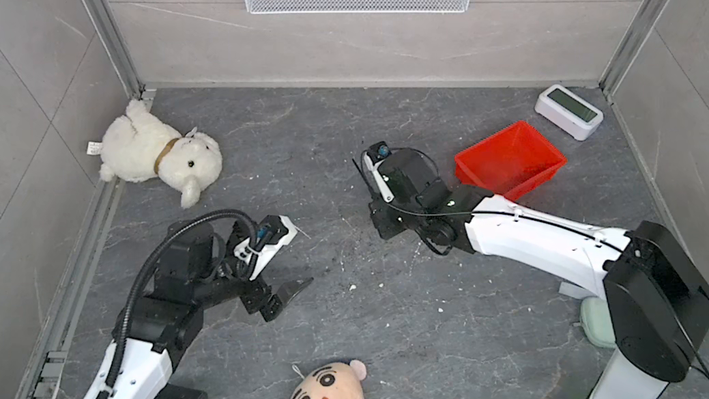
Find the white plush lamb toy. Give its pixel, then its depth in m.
(135, 147), 1.001 m
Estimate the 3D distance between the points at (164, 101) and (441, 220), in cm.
82.6
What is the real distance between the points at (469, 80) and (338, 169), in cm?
43.5
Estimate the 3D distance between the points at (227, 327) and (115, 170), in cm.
39.8
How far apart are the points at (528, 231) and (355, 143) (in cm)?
59.8
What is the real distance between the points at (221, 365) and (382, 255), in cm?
33.7
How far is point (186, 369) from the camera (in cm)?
82.2
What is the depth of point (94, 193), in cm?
110.4
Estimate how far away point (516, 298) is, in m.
0.899
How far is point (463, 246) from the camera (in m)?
0.640
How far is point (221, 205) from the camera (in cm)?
102.1
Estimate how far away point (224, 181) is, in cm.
105.6
